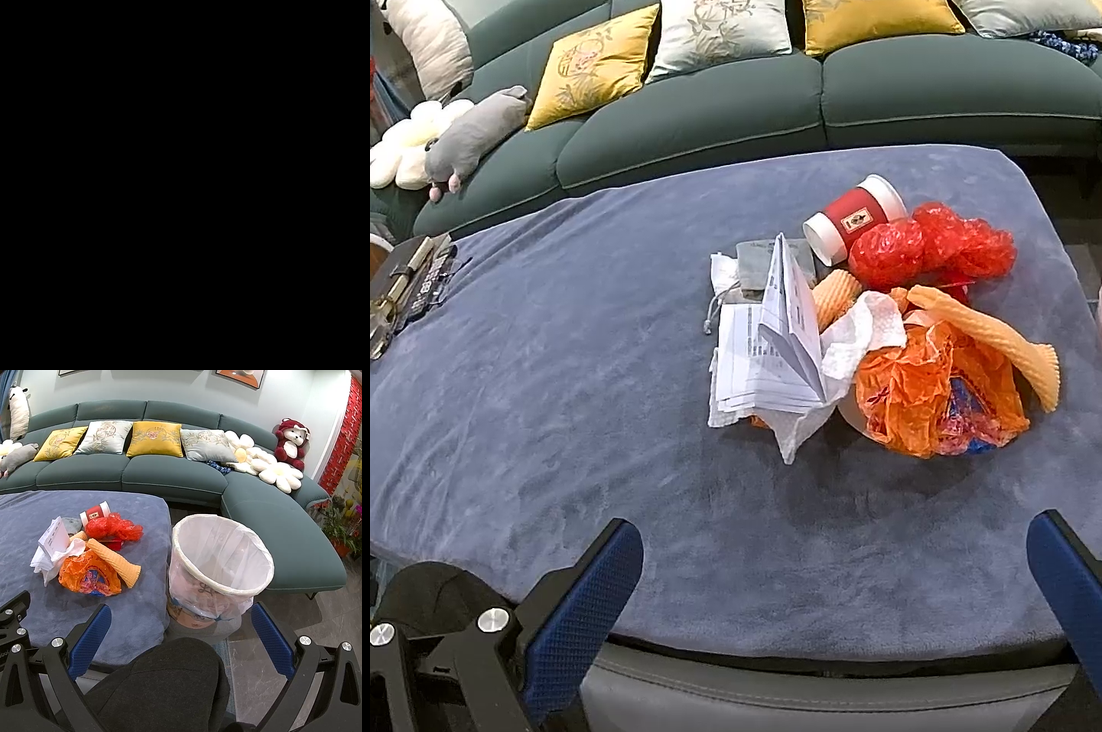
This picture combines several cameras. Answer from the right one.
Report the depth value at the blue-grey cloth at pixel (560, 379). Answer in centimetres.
47.3 cm

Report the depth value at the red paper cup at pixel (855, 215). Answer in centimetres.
41.2 cm

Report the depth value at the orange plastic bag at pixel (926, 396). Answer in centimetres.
25.5 cm

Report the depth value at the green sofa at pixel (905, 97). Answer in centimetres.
86.2 cm

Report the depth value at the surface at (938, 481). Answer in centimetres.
29.3 cm

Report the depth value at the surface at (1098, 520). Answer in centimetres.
23.3 cm

